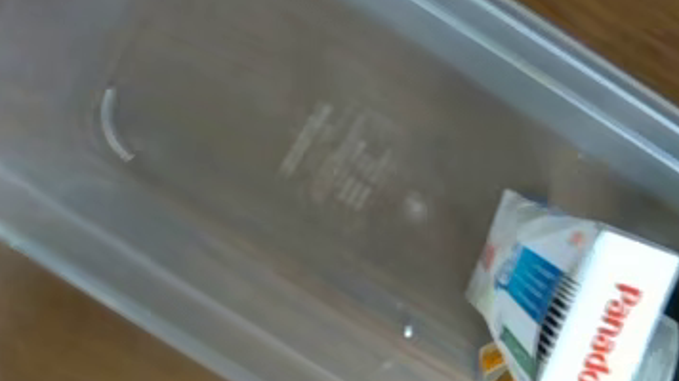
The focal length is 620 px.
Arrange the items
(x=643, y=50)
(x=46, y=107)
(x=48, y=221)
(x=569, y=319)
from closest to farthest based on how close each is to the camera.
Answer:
(x=569, y=319), (x=48, y=221), (x=643, y=50), (x=46, y=107)

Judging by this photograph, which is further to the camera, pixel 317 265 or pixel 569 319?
pixel 317 265

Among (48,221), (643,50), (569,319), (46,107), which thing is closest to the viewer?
(569,319)

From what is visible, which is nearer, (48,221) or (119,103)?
(48,221)

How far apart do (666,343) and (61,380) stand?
268 mm

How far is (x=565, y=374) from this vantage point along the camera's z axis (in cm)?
14.2

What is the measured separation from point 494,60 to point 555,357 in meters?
0.16

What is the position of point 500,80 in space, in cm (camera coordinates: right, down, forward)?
(7.0, -4.7, 26.6)

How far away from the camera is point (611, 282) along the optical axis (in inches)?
5.49

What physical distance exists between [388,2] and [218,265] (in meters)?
0.14

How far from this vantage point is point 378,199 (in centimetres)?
27.5

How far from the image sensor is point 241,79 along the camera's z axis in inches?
11.01

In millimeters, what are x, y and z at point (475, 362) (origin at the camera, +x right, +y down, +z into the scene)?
(63, 79, 274)

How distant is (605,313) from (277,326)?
174mm

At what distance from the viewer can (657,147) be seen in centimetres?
19.1

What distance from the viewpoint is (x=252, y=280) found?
0.28 m

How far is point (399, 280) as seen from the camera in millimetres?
276

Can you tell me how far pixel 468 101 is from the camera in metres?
0.27

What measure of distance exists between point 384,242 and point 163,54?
127mm

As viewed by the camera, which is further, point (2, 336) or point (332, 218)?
point (2, 336)

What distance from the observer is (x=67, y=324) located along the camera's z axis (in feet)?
0.97

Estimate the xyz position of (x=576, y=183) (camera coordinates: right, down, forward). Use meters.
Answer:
(0.104, -0.003, 0.265)

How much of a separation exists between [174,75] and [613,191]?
19.9cm
